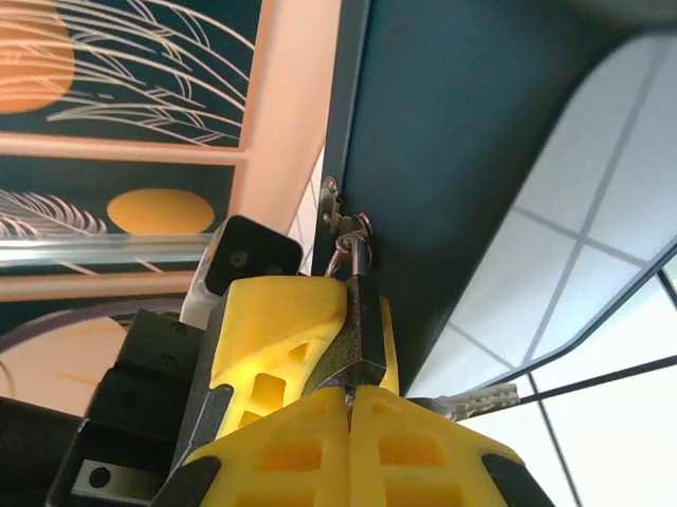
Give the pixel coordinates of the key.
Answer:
(479, 400)

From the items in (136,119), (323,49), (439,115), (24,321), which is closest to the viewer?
(439,115)

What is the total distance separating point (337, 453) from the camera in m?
0.064

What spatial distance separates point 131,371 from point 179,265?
717 millimetres

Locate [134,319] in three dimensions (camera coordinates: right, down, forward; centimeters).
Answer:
(-7.6, 2.3, 15.6)

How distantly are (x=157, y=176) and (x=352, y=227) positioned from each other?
614mm

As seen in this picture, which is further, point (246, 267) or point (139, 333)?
point (246, 267)

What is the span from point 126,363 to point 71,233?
2.395 feet

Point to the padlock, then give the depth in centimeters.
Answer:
[360,322], 10.0 centimeters

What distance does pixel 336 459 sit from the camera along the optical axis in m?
0.063

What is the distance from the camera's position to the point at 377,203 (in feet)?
0.414

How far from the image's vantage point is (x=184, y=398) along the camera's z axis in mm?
149

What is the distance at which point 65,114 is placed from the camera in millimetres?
524

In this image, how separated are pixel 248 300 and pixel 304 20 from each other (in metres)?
0.446

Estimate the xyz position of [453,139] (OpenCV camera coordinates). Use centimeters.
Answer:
(2.6, -2.7, 9.5)

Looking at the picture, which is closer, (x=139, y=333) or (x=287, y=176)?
(x=139, y=333)

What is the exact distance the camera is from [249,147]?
2.108 feet

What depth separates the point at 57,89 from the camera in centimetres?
49.1

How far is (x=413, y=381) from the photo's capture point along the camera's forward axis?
0.130m
